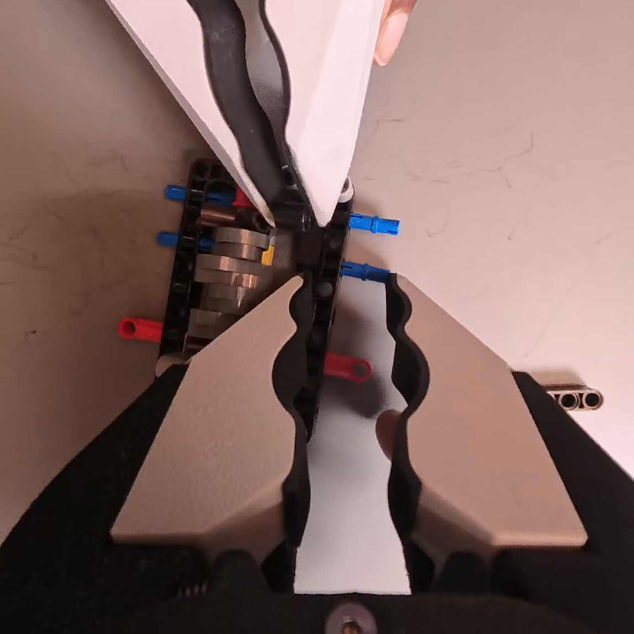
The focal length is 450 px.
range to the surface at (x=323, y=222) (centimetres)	12.2
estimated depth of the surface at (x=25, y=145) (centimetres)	16.8
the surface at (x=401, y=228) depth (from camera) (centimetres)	15.5
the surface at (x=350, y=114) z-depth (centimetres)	10.2
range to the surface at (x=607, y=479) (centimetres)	6.7
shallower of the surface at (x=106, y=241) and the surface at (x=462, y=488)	surface at (x=462, y=488)
